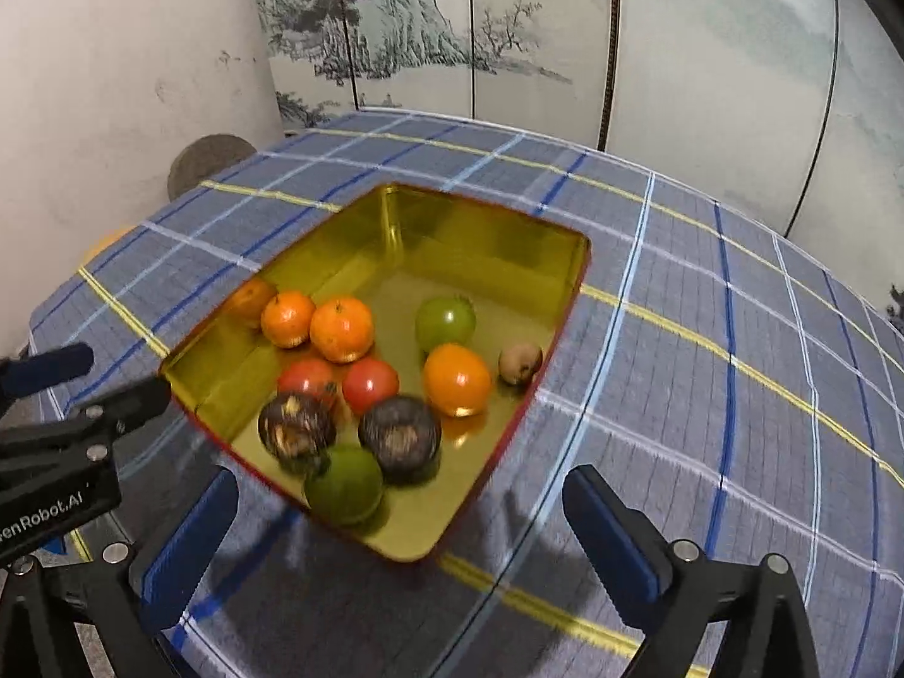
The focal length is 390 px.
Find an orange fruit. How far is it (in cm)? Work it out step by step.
Position in the image: (457, 378)
Edge pixels: (423, 371), (490, 391)
Apparent span = sqrt((490 - 423)**2 + (391 - 371)**2) = 70 px
Actual span ~ 3.6 cm
Distance = focal length * actual span / apparent span = 390 * 3.6 / 70 = 20.1 cm
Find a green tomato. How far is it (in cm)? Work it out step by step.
Position in the image: (442, 318)
Edge pixels: (415, 329), (474, 314)
Apparent span = sqrt((474 - 415)**2 + (329 - 314)**2) = 61 px
Actual span ~ 3.6 cm
Distance = focal length * actual span / apparent span = 390 * 3.6 / 61 = 23.0 cm
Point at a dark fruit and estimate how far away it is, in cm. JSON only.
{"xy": [400, 429], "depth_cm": 18.0}
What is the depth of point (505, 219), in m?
0.267
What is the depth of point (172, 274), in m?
0.333
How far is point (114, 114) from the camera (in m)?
0.970
